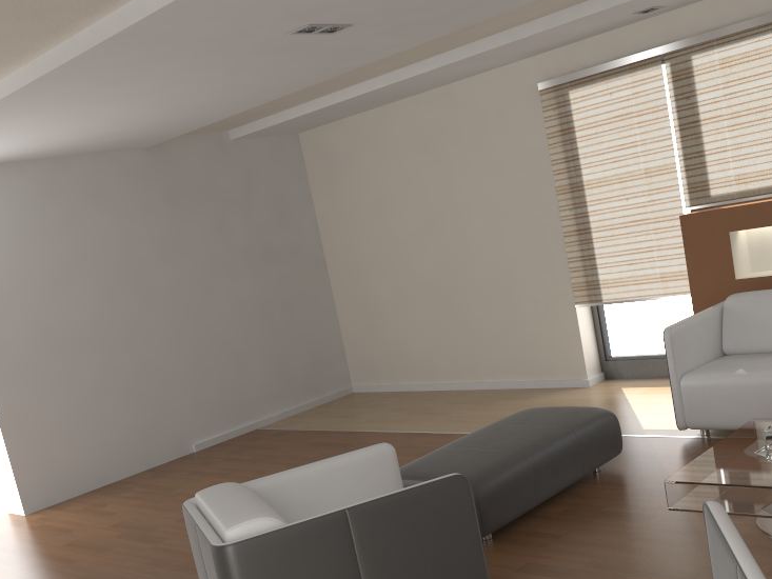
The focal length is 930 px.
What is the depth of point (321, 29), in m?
4.442
